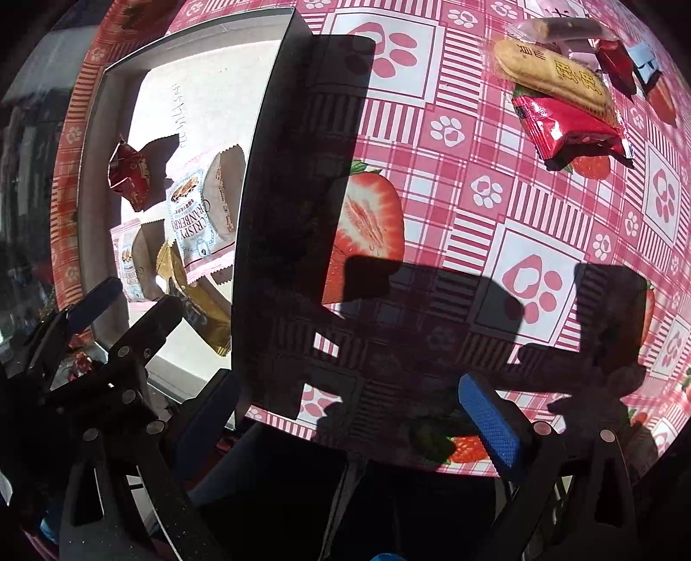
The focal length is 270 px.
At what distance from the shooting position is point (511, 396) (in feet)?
0.51

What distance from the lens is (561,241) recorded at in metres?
0.12

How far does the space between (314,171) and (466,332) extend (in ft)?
0.41

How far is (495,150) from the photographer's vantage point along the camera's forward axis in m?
0.11

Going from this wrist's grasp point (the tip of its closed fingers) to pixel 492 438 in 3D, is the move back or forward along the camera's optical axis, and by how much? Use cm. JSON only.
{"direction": "back", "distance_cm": 5.8}

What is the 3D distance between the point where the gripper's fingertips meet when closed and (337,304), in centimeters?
4.0

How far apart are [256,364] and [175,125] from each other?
181 mm

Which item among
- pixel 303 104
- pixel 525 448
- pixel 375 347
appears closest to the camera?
pixel 525 448

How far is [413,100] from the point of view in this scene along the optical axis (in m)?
0.11

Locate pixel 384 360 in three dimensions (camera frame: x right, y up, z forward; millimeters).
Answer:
(22, -41, 161)

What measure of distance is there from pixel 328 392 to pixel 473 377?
10.6cm

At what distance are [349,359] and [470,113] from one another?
0.527ft

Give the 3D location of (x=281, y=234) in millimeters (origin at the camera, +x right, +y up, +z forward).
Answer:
(-38, 34, 145)

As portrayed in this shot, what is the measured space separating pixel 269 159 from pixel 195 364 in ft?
0.56

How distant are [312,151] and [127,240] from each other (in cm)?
16.9

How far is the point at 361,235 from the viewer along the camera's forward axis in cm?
13.8

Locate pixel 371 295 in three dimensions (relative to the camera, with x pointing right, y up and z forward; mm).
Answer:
(13, -1, 148)

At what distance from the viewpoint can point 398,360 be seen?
0.16 meters

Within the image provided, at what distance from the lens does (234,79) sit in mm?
113

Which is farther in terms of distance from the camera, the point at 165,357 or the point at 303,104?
the point at 165,357

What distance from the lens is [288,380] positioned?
0.18m

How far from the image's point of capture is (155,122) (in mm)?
127

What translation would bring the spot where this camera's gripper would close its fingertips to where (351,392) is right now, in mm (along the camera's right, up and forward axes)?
(1, -31, 44)

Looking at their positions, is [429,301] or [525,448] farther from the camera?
[429,301]

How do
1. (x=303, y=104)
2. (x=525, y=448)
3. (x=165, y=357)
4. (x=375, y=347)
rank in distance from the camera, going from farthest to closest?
(x=165, y=357)
(x=375, y=347)
(x=303, y=104)
(x=525, y=448)

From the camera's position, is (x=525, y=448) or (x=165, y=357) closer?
(x=525, y=448)

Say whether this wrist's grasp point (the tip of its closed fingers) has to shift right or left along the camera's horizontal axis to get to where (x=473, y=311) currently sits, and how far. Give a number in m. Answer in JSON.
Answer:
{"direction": "right", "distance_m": 0.070}
